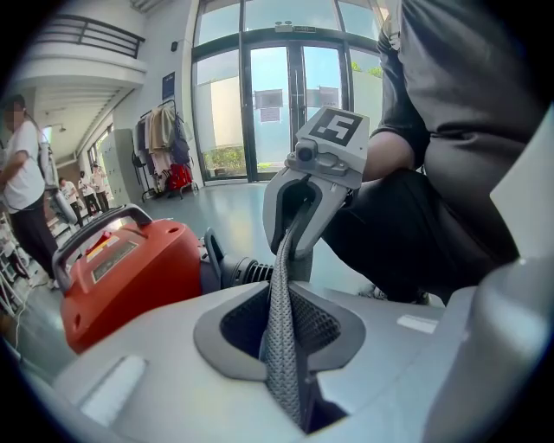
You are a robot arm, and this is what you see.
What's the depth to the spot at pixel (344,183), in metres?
Approximately 0.131 m

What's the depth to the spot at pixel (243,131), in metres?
Approximately 1.676 m

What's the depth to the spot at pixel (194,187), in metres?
Approximately 1.725 m

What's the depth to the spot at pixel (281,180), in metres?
Approximately 0.153 m

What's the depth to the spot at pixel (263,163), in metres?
Approximately 1.950 m

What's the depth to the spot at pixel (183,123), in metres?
Approximately 1.250 m

